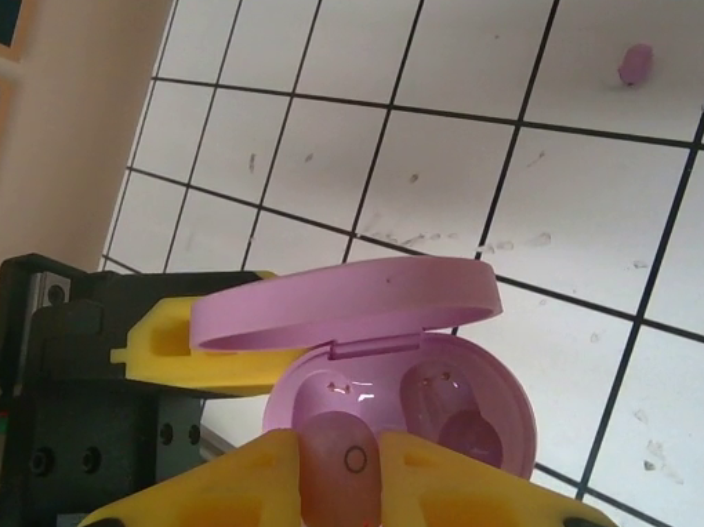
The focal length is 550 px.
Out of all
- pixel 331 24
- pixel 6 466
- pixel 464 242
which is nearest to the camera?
pixel 6 466

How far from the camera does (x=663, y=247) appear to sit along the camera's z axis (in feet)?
1.004

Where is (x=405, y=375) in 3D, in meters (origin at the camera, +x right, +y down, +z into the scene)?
(0.011, 0.024, 0.117)

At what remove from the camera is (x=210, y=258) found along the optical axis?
1.626 feet

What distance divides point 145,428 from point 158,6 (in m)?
0.563

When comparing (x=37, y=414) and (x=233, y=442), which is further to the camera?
(x=233, y=442)

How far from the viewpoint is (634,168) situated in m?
0.318

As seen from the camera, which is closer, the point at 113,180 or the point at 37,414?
the point at 37,414

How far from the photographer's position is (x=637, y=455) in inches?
11.86

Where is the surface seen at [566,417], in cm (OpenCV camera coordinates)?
(12.5, 9.0, 32.2)

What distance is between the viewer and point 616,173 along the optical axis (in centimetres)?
32.3

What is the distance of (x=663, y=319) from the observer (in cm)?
30.2

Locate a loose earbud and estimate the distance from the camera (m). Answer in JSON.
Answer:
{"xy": [634, 62], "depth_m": 0.313}

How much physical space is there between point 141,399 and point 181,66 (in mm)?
477

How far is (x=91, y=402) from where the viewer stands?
139 millimetres

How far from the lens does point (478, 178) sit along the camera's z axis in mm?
368

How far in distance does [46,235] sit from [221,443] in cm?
32.8

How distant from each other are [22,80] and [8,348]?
0.523m
